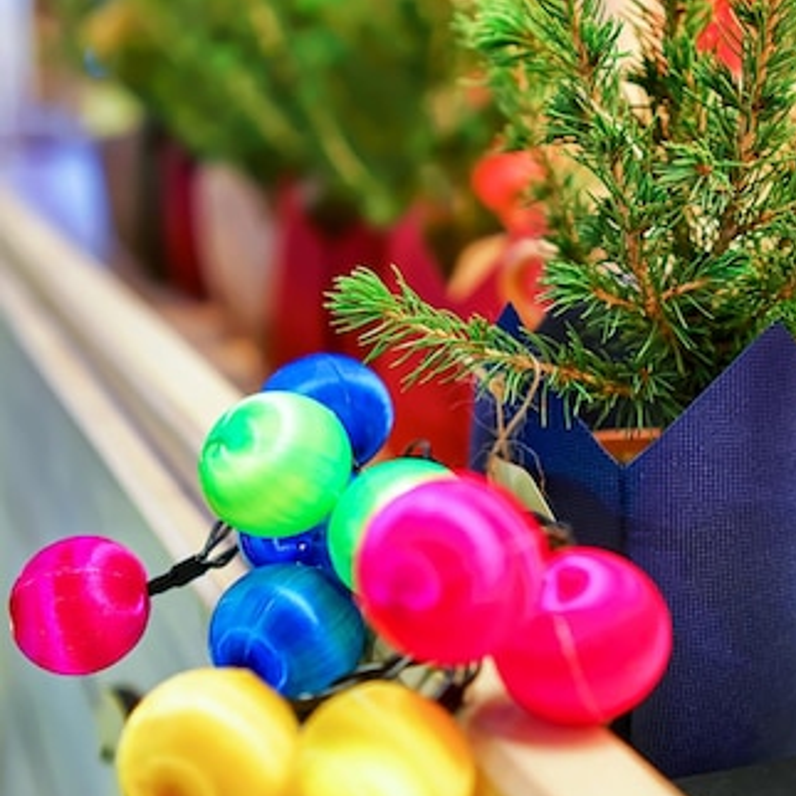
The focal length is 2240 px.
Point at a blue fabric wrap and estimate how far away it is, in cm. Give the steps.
Location: (735, 554)
Endpoints: (695, 401), (794, 752)
Size in the image = √((794 - 695)² + (752 - 401)²) = 365 px
Actual size ≈ 11.0 cm
Distance from the camera = focal length · actual size / size in the image = 2240 · 11.0 / 365 = 67.5 cm
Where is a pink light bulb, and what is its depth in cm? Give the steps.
Location: (448, 569)
Endpoints: (381, 636), (515, 503)
Size in the image = √((515 - 381)² + (636 - 503)²) = 189 px
Actual size ≈ 4.8 cm
Distance from the camera = focal length · actual size / size in the image = 2240 · 4.8 / 189 = 56.9 cm
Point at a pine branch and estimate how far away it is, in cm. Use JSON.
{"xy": [676, 117], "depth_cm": 67.5}
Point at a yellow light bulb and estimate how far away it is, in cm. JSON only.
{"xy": [381, 777], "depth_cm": 57.1}
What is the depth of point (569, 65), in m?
0.658
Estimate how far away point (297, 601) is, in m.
0.625
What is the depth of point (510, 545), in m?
0.571
